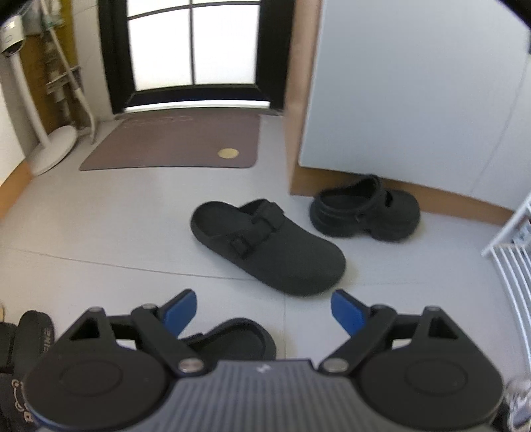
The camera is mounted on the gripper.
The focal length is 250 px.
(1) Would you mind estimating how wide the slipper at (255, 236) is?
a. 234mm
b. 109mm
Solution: b
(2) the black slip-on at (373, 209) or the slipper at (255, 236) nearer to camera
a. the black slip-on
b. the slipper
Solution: b
